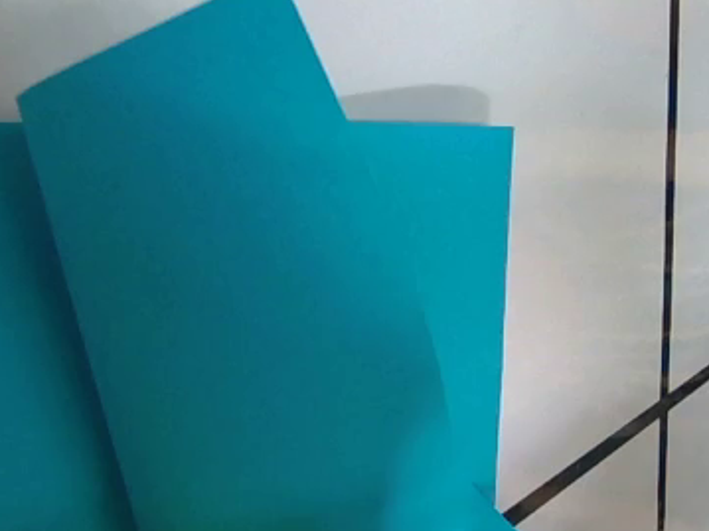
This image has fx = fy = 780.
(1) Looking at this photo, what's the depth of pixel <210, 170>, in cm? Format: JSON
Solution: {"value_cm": 7.2}
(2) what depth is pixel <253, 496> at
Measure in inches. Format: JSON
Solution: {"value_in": 3.1}
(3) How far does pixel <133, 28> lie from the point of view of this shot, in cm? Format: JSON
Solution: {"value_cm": 7.3}
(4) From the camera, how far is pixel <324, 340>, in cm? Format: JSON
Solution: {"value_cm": 8.3}
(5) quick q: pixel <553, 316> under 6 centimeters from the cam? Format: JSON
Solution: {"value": false}
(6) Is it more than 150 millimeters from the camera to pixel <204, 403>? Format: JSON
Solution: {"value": false}
